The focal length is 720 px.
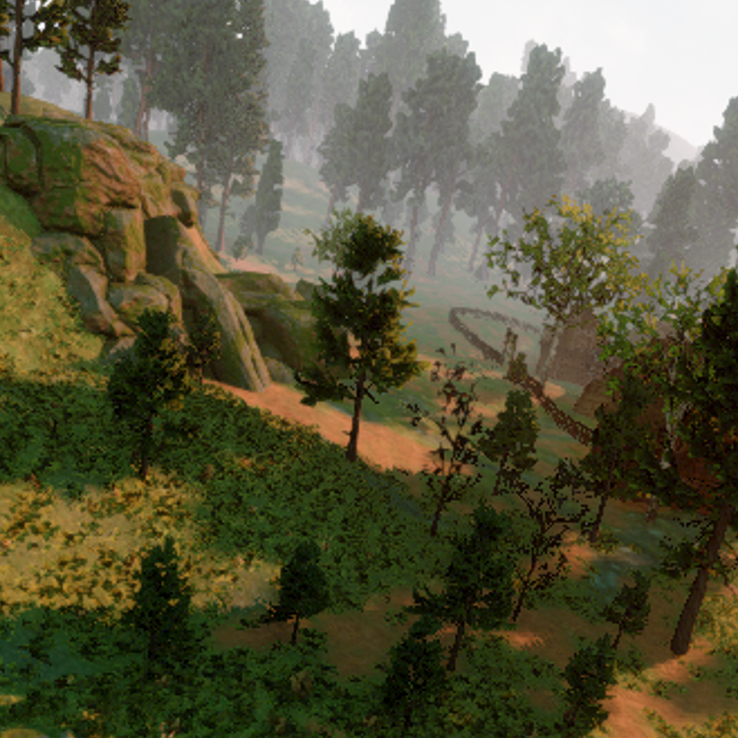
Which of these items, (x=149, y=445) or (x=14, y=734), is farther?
(x=149, y=445)

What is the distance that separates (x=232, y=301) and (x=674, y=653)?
30.6 meters

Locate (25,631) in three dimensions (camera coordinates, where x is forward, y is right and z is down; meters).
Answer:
(18.75, -8.86, 6.95)

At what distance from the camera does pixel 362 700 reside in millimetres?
20321

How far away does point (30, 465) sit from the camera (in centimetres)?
2475

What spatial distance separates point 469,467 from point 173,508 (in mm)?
21876

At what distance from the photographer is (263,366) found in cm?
4501

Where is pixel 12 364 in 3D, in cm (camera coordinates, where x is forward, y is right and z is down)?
(3288, -1517, 14)

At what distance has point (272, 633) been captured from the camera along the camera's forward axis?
2307 centimetres

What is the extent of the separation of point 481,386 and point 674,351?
2849cm

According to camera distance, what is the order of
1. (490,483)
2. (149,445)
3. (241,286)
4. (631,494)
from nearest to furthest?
(149,445), (631,494), (490,483), (241,286)

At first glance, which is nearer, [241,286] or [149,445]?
[149,445]

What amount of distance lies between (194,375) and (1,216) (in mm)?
11263

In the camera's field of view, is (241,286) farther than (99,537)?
Yes

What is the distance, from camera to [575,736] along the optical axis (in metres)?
21.9

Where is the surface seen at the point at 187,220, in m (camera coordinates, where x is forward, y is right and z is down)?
(58.42, -13.44, -10.63)

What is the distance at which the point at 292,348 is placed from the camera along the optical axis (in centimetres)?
4868

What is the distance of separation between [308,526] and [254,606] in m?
5.68

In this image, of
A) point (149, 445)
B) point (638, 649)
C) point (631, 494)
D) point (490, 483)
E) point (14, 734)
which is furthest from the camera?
point (490, 483)

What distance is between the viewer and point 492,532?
22772 mm

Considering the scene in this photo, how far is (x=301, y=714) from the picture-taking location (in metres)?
18.8

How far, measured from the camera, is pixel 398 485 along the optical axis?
3733 cm

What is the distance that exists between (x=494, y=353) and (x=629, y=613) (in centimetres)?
4861
